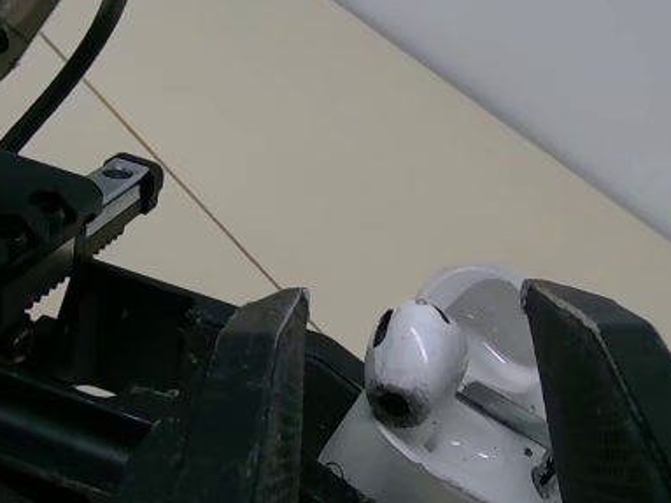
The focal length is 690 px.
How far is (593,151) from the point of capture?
68.5 centimetres

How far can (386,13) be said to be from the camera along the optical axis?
778 mm

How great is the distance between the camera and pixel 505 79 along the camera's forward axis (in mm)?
722

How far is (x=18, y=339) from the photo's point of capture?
0.119 m

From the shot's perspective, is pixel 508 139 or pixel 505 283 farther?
pixel 508 139

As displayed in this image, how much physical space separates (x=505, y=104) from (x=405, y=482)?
0.678 m

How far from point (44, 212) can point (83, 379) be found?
44 mm

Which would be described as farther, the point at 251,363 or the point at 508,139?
the point at 508,139

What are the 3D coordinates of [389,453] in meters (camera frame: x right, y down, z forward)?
(0.008, 0.029, 0.101)

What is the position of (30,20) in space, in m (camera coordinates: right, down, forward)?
(-0.048, -0.036, 0.109)

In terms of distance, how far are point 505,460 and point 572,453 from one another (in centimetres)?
2.5

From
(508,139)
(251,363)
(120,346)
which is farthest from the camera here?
(508,139)

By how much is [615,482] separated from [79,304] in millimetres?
109

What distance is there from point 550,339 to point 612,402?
2.0 cm

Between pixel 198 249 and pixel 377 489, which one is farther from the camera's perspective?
pixel 198 249

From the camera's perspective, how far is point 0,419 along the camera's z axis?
4.08 inches

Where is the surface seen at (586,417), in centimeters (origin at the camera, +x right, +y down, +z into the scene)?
(2.8, 1.9, 7.6)

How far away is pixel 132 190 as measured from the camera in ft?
0.477

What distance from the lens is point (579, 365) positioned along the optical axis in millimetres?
78

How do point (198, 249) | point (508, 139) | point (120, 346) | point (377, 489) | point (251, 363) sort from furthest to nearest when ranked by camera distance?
point (508, 139)
point (198, 249)
point (120, 346)
point (377, 489)
point (251, 363)

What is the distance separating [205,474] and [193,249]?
1.044ft

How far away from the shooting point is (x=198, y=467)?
63mm

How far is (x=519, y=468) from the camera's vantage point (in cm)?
10.5
